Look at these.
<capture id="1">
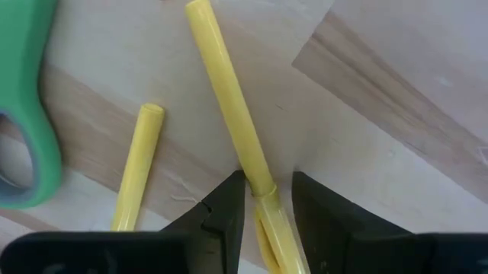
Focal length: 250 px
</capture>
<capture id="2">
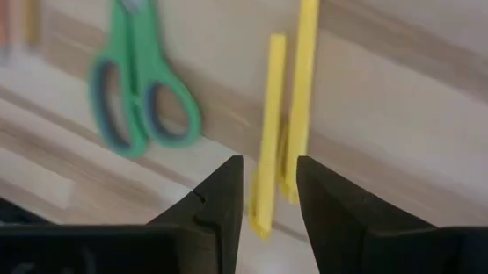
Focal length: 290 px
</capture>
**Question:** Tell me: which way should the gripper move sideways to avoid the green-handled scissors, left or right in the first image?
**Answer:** Right.

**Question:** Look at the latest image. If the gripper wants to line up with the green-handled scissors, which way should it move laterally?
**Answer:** Left.

